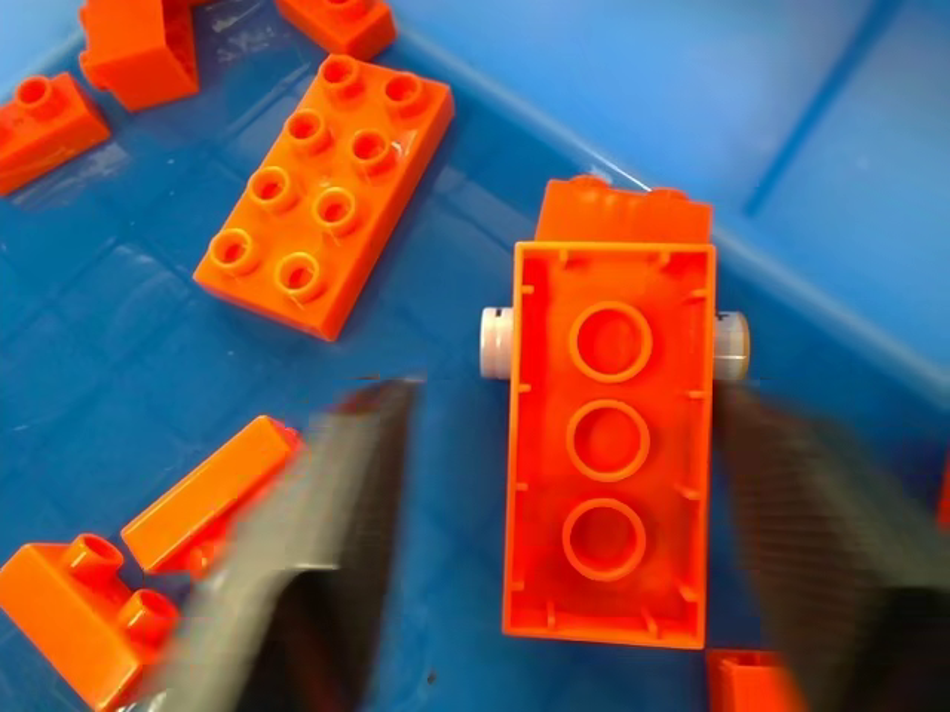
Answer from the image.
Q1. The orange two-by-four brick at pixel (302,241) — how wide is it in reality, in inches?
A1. 1.3 in

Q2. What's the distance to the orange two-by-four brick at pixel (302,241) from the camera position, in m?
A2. 0.125 m

